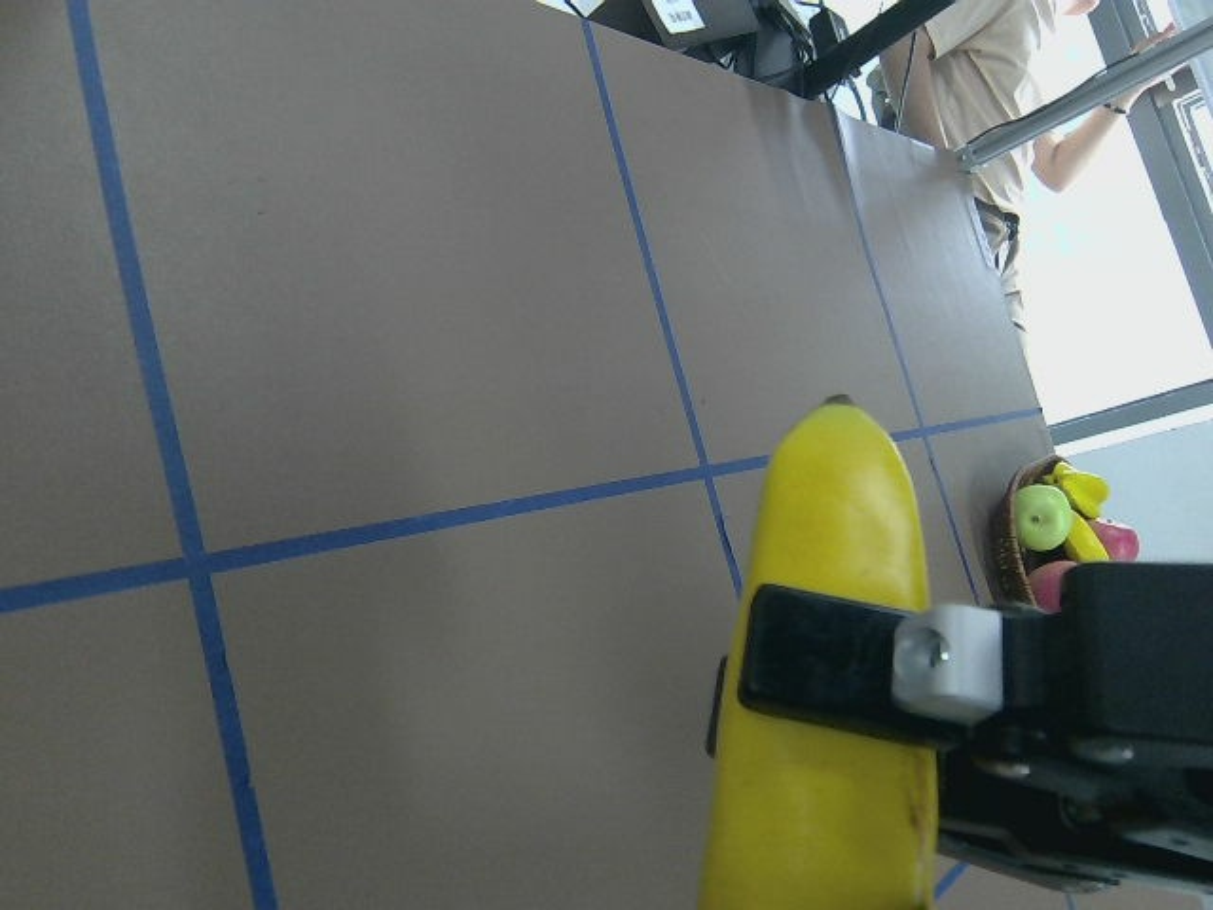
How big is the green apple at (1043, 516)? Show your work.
Actual size ~ 7.5 cm
Edge pixels: (1043, 486), (1043, 550)
Apparent size = 550 - 486 = 64 px
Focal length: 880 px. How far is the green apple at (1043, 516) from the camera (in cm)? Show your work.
Depth = focal length * actual size / apparent size = 880 * 7.5 / 64 = 103.1 cm
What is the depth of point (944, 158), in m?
1.267
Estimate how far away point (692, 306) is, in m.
0.739
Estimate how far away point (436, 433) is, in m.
0.525
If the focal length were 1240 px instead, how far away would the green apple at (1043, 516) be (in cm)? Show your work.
Depth = focal length * actual size / apparent size = 1240 * 7.5 / 64 = 145.3 cm
